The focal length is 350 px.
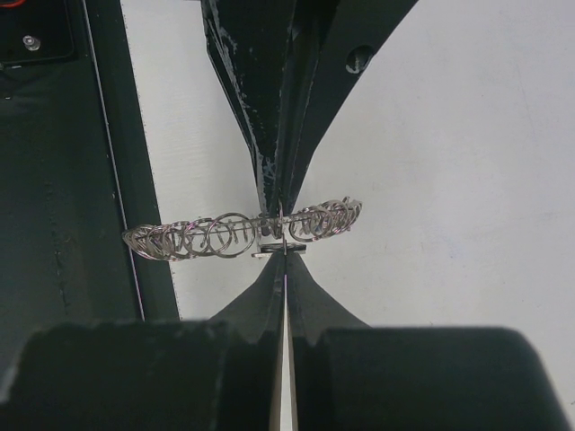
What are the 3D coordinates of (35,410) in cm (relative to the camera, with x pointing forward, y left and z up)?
(2.9, 2.1, -1.6)

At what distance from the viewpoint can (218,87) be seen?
1.194ft

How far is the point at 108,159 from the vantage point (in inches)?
13.45

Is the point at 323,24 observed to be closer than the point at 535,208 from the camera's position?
Yes

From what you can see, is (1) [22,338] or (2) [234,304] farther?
(1) [22,338]

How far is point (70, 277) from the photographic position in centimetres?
32.6

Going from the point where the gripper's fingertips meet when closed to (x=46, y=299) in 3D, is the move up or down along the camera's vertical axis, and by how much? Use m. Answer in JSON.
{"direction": "down", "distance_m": 0.056}

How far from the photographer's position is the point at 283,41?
9.2cm

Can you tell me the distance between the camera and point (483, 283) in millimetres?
393

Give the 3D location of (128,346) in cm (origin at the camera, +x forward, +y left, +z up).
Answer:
(3.2, 1.5, -1.2)

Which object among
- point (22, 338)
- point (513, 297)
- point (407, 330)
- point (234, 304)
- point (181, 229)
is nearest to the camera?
point (407, 330)

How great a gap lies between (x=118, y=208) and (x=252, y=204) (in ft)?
0.427

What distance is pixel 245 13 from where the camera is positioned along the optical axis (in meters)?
0.084

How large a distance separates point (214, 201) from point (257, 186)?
21.0 cm

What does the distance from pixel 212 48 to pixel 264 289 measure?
0.098 metres

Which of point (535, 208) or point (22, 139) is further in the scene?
point (535, 208)

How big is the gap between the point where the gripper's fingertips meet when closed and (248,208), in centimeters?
21.5

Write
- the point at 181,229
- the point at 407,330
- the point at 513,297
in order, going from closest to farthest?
the point at 407,330
the point at 181,229
the point at 513,297

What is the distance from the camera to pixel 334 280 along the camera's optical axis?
36.7 cm

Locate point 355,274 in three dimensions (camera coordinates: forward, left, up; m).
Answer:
(0.371, -0.071, -0.057)

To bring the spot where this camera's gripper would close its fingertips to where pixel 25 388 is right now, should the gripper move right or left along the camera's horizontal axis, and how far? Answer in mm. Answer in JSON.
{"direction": "left", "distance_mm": 21}

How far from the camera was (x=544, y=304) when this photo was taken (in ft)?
1.320

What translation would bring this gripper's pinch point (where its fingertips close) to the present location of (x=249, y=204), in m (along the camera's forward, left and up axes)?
(0.210, 0.039, 0.034)

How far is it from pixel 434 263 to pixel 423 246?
2.2 centimetres

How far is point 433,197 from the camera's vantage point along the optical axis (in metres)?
0.391

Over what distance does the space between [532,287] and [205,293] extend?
368 millimetres

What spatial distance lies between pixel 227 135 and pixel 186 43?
0.348 feet
